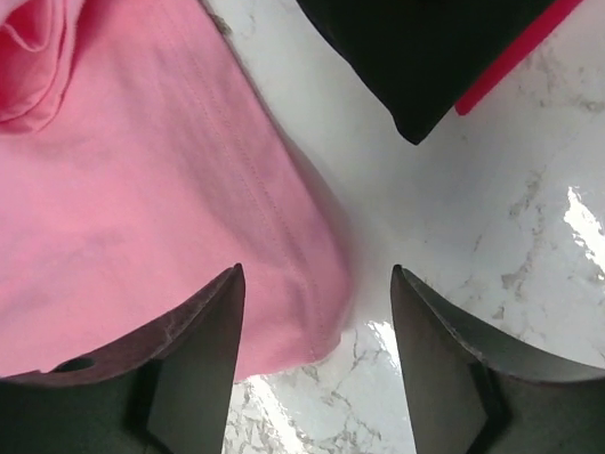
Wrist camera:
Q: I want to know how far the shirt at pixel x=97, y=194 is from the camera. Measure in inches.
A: 8.8
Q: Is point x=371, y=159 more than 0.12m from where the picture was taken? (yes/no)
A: Yes
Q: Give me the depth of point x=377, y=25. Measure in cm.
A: 11.7
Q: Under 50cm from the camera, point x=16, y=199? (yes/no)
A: Yes
